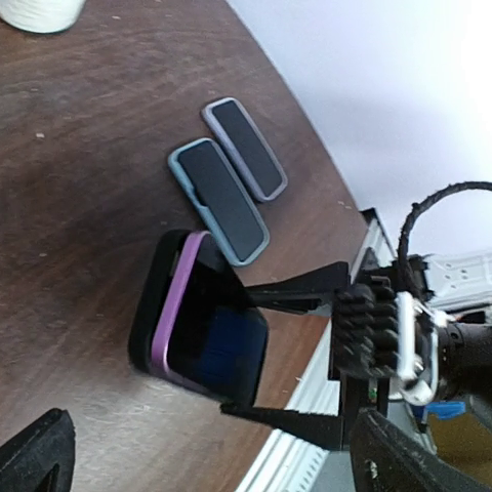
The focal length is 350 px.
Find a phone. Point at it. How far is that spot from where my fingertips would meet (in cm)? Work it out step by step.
Where the fingertips would meet: at (213, 435), depth ≈ 9.3 cm
Phone: at (211, 183), depth ≈ 39.0 cm
Ahead = object depth - fingertip depth = 39.0 - 9.3 = 29.7 cm
Right of the fingertips ≈ 0.1 cm
Down from the fingertips ≈ -13.6 cm
Distance = √(ahead² + right² + down²) = √(29.7² + 0.1² + (-13.6)²) = 32.7 cm
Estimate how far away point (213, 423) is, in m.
0.329
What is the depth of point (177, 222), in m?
0.361
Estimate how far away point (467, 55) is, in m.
0.439
